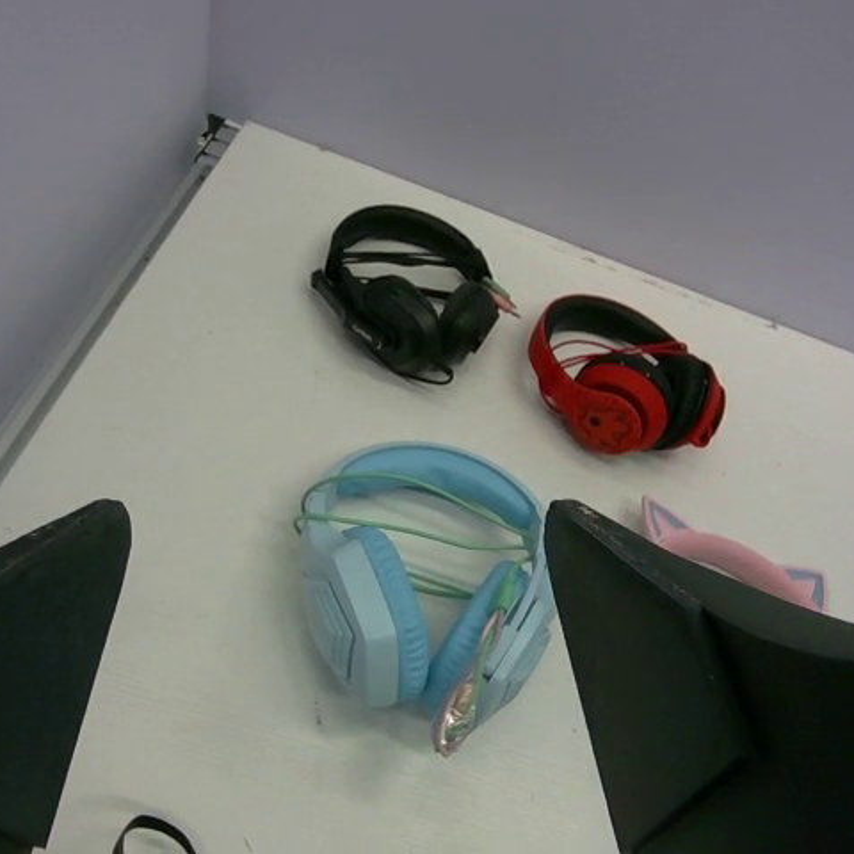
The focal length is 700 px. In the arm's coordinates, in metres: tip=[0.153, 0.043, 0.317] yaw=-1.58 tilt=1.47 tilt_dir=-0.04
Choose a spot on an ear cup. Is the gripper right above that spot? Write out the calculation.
Ear cup: at (383, 555)
Going straight down, the gripper lands at: (228, 756)
Offset right in the image: about 0.075 m
Offset up in the image: about 0.100 m
Image right, in the arm's axes = (cos(yaw), sin(yaw)) = (cos(-1.58), sin(-1.58)) = (-0.009, -1.000)
Image up, in the arm's axes = (-sin(yaw), cos(yaw)) = (1.000, -0.009)
Move = offset right * image right + offset up * image up = 0.075 * (-0.009, -1.000) + 0.100 * (1.000, -0.009) = (0.099, -0.076) m
Target = tip + move = (0.153, 0.043) + (0.099, -0.076) = (0.252, -0.033) m
Length of the move = sqrt(0.099^2 + (-0.076)^2) = 0.125 m
Lined up (within 0.02 m)? 0.125 >= 0.02, so no
